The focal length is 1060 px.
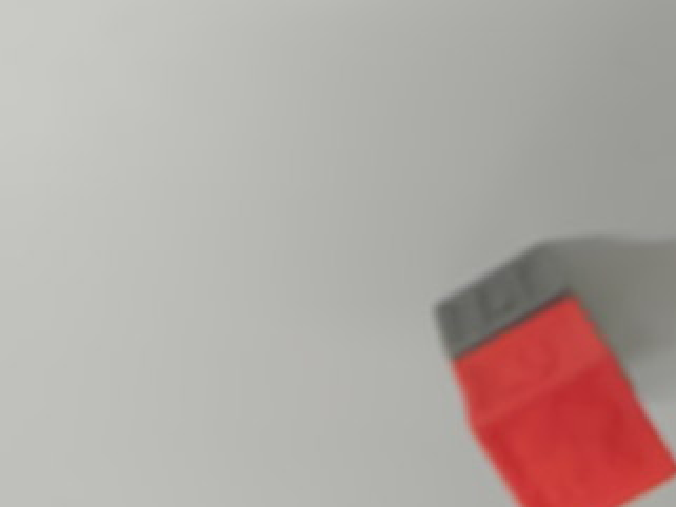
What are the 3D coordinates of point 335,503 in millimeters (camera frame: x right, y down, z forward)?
(-1, 115, 493)

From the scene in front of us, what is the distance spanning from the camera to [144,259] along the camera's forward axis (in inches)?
17.99

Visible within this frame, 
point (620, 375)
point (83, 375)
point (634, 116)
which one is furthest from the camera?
point (83, 375)

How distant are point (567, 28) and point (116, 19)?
0.596ft

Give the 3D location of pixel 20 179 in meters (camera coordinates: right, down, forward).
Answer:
(-0.132, -0.031, 0.446)

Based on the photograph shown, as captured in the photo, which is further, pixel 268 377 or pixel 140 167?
pixel 268 377

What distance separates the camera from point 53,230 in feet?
1.485

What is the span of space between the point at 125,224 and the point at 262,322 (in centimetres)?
7.3

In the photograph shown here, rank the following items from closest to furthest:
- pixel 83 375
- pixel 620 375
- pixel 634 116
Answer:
pixel 620 375 → pixel 634 116 → pixel 83 375

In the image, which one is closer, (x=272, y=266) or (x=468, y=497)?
(x=272, y=266)

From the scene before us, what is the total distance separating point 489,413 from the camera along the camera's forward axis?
0.367 metres

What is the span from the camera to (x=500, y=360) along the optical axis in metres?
0.396

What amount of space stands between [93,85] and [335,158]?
0.103 m

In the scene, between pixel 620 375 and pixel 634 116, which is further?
pixel 634 116

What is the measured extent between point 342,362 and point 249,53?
0.141m

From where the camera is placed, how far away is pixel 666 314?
0.467m

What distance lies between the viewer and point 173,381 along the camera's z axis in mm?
474

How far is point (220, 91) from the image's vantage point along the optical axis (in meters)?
0.436

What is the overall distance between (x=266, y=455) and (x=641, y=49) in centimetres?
24.0

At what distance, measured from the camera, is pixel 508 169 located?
1.466 ft

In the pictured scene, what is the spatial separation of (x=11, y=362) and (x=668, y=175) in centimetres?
29.4

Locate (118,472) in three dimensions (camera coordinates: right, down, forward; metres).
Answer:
(-0.099, 0.098, 0.486)

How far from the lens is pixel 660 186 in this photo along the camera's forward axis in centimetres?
44.9
